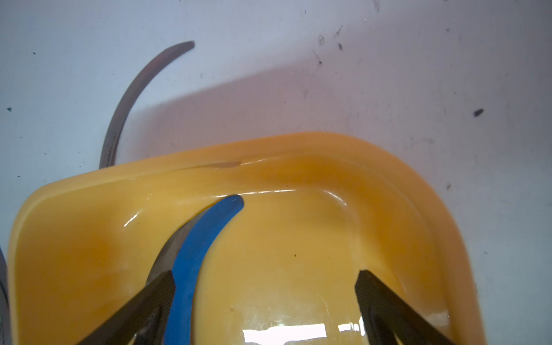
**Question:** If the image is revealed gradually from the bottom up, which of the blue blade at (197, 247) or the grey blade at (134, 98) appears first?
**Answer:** the blue blade

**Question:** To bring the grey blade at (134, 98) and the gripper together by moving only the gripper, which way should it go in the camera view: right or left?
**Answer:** left

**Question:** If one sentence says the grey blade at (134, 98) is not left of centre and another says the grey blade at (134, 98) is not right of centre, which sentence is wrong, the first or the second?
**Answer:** the first

